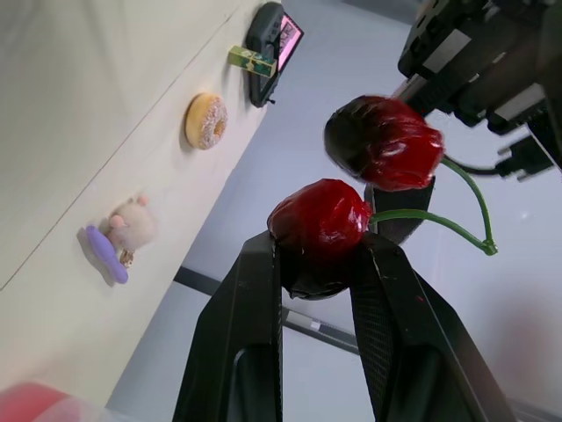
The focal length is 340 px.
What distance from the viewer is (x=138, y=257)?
0.450 meters

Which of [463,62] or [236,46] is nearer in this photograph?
[463,62]

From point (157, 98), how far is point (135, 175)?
86mm

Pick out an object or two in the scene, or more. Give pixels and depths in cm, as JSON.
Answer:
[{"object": "cherry", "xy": [318, 226], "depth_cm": 8.0}]

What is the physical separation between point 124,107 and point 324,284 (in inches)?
11.47

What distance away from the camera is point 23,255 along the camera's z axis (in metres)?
0.254

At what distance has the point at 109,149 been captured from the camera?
0.311 meters

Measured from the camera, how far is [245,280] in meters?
0.073

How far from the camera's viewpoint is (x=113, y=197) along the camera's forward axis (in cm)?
34.5

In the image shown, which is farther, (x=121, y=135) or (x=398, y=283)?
(x=121, y=135)

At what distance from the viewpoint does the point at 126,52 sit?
11.19 inches

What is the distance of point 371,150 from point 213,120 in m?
0.392

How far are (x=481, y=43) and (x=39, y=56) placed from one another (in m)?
0.240

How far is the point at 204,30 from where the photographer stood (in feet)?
1.328

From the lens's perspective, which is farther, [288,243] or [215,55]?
[215,55]

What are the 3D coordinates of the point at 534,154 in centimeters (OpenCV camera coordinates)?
(12.3, -2.8, 16.6)

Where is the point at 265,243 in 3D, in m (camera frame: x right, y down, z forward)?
(-0.004, 0.008, 0.089)

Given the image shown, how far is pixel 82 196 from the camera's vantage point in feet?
0.975
